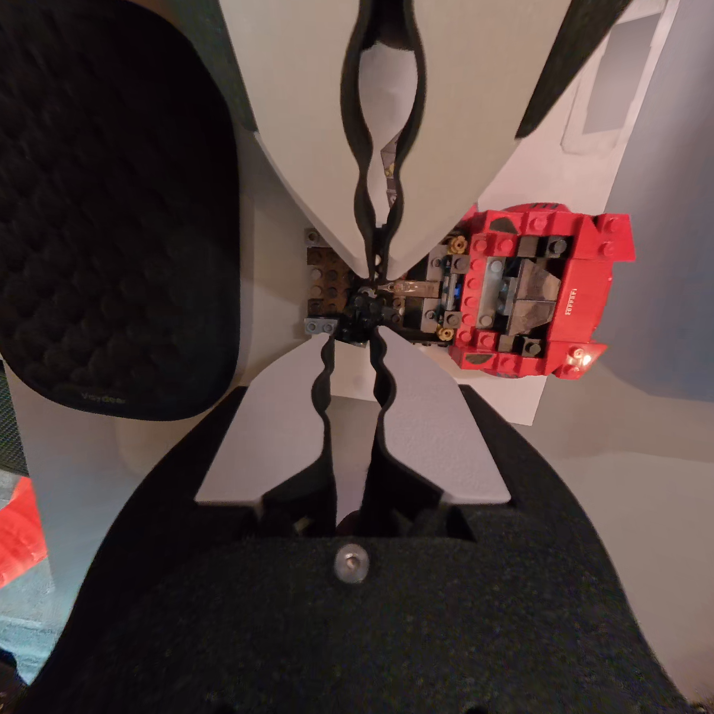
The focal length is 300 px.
The distance between the camera and the spot at pixel x=286, y=419 comes out to 8.2 cm.
Of the spot at pixel x=698, y=195 and the spot at pixel x=415, y=173, the more remote from the camera is the spot at pixel x=698, y=195.
The distance from the spot at pixel x=698, y=195 to the spot at pixel x=415, y=173 is 15.2 cm.
The vector from the spot at pixel x=34, y=329 to the spot at pixel x=657, y=675 has a length of 24.1 cm.
In this image, the depth of the spot at pixel x=391, y=490 is roughly 7.2 cm.
The spot at pixel x=657, y=675 sits 4.2 cm from the camera.
From where the picture was taken, the spot at pixel x=131, y=224 is about 13.4 cm away.
